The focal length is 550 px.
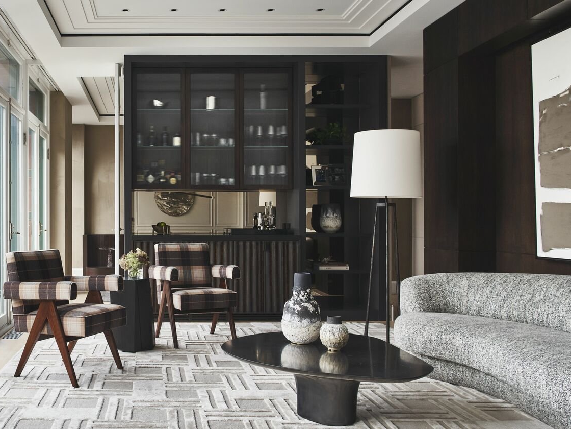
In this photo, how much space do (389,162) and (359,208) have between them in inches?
80.6

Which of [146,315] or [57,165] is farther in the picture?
[57,165]

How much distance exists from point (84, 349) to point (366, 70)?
12.8 ft

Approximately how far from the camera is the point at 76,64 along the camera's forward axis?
5.94m

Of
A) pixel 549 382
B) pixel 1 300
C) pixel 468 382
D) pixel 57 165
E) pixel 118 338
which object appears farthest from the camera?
pixel 57 165

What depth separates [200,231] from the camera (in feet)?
26.4

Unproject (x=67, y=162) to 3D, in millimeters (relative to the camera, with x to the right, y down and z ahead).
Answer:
(-3110, -738, 7824)

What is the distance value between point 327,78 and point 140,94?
1971 millimetres

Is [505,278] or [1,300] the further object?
[1,300]

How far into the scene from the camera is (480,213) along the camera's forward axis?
4.42 meters

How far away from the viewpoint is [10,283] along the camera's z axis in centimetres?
334

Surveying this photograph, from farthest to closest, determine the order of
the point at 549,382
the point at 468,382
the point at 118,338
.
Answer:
the point at 118,338
the point at 468,382
the point at 549,382

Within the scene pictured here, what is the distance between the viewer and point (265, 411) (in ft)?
9.25

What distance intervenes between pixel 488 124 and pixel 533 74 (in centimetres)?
63

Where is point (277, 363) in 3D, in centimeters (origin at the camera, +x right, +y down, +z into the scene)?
(-4, 67, 251)

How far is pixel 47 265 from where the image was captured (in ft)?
12.4

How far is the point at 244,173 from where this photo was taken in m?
5.75

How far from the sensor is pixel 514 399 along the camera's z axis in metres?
2.87

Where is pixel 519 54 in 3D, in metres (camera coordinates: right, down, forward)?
(1.73, -1.18, 4.13)

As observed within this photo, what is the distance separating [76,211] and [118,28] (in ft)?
16.6

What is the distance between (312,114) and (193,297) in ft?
8.77

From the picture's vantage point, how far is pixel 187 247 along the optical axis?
4867 mm

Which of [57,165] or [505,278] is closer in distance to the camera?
[505,278]
